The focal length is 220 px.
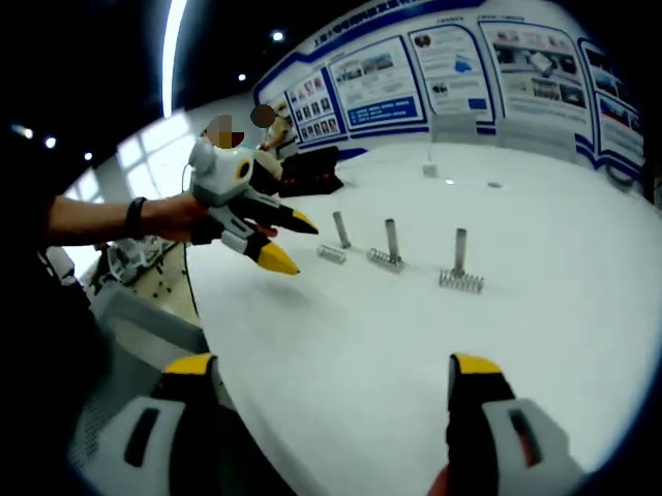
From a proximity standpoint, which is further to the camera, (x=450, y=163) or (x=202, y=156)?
(x=450, y=163)

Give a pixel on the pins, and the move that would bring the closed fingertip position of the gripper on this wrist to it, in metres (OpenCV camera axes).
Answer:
[392,239], offset (0.065, -0.082, 0.128)

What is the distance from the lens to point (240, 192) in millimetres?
266

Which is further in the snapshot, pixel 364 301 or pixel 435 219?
pixel 435 219

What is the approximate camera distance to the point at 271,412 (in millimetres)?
147

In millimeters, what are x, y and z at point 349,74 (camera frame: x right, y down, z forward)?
(180, -2246, 1996)

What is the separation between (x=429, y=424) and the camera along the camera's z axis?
0.110m

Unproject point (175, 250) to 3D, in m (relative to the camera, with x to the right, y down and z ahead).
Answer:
(-3.049, -0.102, 3.354)

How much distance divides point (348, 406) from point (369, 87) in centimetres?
281.0

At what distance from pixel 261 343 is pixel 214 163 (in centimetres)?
20.9

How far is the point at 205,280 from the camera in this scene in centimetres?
38.0

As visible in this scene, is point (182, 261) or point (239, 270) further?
point (182, 261)

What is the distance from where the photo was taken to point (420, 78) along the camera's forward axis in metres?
1.499

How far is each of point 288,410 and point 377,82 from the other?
276.7 cm

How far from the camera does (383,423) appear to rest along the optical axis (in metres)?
0.123

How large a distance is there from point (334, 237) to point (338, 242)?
0.022 m

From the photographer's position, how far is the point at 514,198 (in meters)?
0.314

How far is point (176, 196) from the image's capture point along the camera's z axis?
226 millimetres
